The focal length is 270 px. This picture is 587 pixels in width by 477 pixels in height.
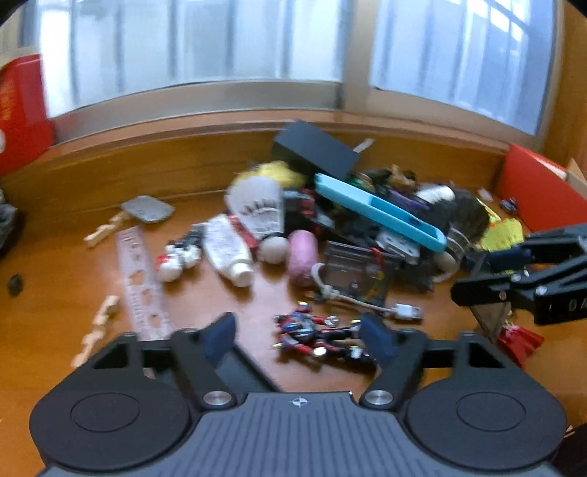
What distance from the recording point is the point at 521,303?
0.116 meters

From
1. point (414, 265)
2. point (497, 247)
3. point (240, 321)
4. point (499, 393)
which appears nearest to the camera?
point (499, 393)

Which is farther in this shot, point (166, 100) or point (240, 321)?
point (166, 100)

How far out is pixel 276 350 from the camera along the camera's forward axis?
7.57 inches

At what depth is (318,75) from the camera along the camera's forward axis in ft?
1.667

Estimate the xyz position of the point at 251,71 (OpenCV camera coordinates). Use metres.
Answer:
(-0.101, -0.371, 0.474)

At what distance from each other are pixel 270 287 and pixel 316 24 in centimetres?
53.7

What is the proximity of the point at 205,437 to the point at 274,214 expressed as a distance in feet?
0.780

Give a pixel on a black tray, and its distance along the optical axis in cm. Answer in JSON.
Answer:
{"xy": [242, 371], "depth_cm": 17.6}

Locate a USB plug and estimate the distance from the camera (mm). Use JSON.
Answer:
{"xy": [405, 312], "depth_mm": 216}

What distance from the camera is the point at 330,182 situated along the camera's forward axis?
27.1cm

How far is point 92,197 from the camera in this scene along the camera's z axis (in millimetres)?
307

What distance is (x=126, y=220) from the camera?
0.303 meters

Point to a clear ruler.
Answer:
[141,290]

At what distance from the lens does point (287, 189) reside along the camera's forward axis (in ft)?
0.945

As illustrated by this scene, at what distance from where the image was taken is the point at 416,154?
402mm

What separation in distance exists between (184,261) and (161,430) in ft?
0.685

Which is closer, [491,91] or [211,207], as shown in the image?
[211,207]

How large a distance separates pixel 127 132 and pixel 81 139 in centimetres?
11.7

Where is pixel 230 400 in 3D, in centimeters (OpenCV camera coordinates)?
(-1.7, 3.6, 5.7)

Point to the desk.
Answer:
(55, 294)
